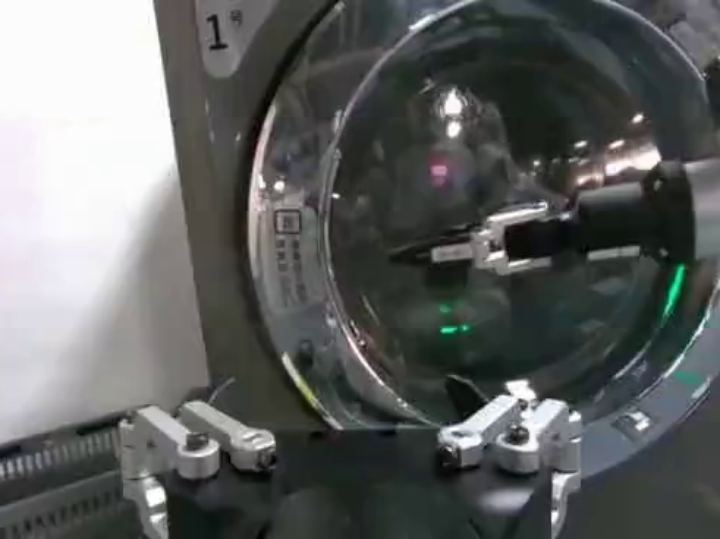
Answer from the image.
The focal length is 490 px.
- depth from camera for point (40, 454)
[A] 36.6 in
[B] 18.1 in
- [A]
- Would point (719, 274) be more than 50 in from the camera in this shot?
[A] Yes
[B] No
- [B]
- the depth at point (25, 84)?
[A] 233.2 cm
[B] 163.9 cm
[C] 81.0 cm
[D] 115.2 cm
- [D]
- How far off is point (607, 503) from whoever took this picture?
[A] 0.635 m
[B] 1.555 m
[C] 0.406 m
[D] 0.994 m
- [A]
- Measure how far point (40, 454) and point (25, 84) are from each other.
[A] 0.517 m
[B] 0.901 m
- [B]
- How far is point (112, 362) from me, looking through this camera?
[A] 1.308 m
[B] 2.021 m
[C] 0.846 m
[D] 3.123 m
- [A]
